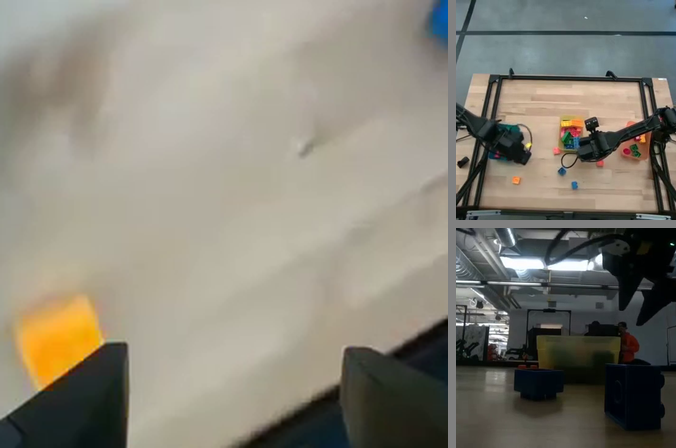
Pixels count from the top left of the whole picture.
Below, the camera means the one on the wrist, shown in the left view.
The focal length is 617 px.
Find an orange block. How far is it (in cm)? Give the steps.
Location: (57, 337)
Opposite edges: (24, 358), (97, 321)
Size in the image = √((97 − 24)² + (358 − 321)²) = 82 px
Actual size ≈ 3.4 cm
Distance = focal length × actual size ÷ size in the image = 617 × 3.4 ÷ 82 = 25.6 cm
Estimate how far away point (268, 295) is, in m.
0.310
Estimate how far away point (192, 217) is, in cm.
27.5
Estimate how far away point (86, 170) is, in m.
0.247
